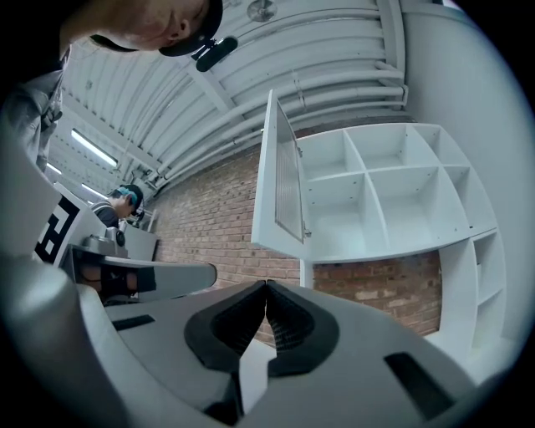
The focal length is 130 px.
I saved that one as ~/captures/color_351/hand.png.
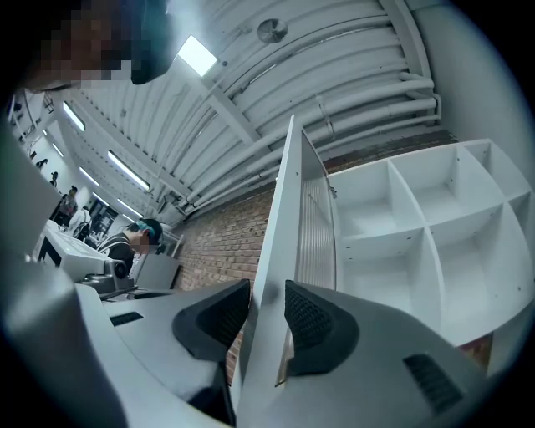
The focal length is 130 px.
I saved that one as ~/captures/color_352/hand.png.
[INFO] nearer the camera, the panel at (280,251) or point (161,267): panel at (280,251)
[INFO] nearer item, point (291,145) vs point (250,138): point (291,145)
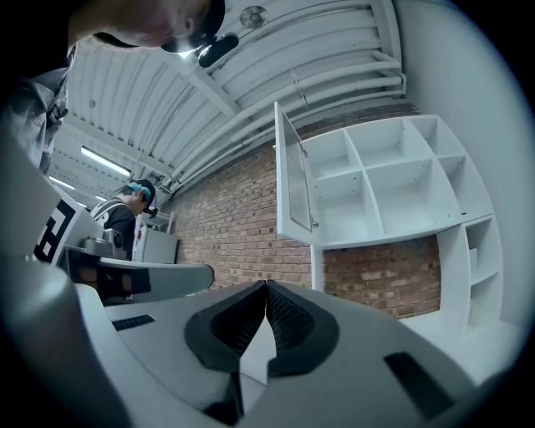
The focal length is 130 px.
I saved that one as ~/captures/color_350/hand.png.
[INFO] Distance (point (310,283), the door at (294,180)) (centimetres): 67.0
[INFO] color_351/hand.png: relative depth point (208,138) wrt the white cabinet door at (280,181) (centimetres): 129.4
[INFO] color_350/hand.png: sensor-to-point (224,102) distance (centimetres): 105.3
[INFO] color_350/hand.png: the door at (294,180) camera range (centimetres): 42.1
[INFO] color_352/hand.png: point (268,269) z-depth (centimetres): 11.1
